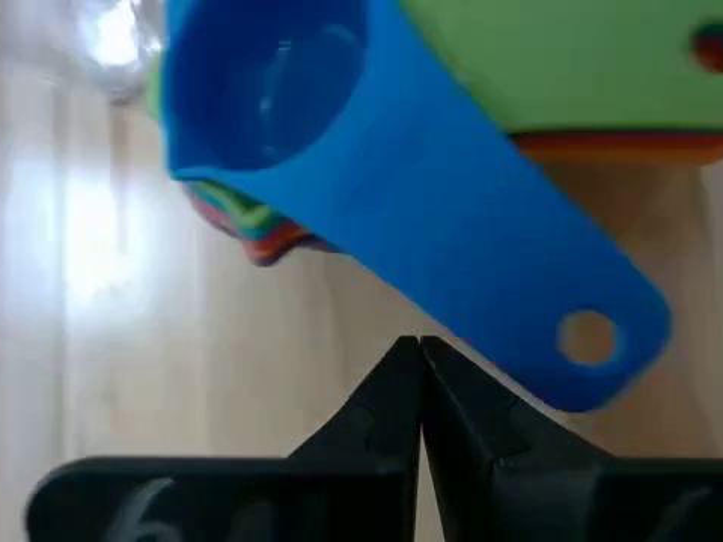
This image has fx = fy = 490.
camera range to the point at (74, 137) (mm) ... 254
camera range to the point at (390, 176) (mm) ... 95
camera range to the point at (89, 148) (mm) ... 248
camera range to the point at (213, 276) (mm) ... 203
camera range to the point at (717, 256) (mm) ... 127
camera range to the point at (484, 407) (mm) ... 71
